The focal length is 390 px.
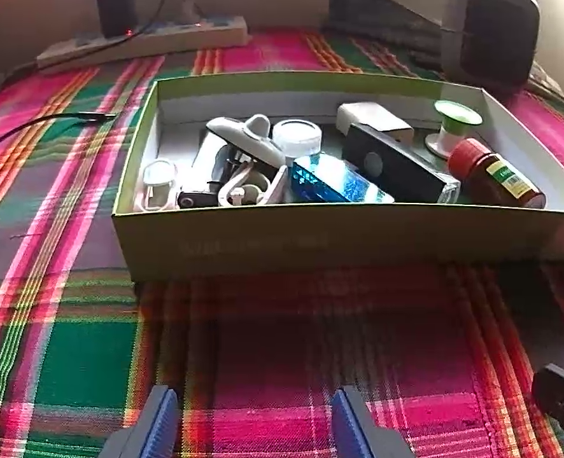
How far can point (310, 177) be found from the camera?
18.9 centimetres

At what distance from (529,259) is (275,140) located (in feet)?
0.498

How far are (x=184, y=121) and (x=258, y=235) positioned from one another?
0.490 ft

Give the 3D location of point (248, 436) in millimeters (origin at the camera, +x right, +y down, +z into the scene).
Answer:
(-10, 65, 110)

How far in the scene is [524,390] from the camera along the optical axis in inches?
4.93

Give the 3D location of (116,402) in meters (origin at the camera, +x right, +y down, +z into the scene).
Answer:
(-0.056, 0.058, 0.115)

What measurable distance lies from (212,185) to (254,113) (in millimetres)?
98

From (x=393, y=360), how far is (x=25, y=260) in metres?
0.174

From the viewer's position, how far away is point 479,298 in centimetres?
15.9

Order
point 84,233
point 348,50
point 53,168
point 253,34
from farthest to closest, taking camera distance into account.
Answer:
point 253,34 → point 348,50 → point 53,168 → point 84,233

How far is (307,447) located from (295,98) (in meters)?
0.217

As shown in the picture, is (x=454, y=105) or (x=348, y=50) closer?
(x=454, y=105)

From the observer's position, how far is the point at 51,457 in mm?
97

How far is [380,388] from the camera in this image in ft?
0.412

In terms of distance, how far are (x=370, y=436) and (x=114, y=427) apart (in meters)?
0.083

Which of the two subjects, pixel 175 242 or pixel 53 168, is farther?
pixel 53 168

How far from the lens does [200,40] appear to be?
1.356 ft

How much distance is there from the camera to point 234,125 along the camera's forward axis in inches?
7.33

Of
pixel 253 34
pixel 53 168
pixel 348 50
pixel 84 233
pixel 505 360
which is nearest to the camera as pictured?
pixel 505 360

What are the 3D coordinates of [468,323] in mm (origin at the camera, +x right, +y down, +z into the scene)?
(79, 37, 148)

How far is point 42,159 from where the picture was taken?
0.234 m

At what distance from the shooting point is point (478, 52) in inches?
14.19
